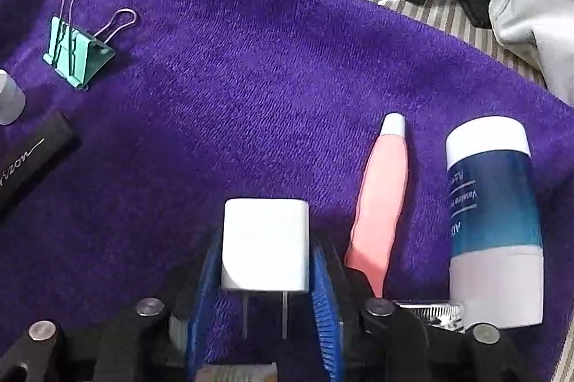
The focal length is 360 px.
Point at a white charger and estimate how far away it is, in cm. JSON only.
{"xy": [264, 234], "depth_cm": 10.6}
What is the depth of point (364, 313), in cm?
7.7
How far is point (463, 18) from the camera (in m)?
0.19
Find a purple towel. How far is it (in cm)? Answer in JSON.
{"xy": [252, 80], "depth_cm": 15.8}
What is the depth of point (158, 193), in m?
0.14
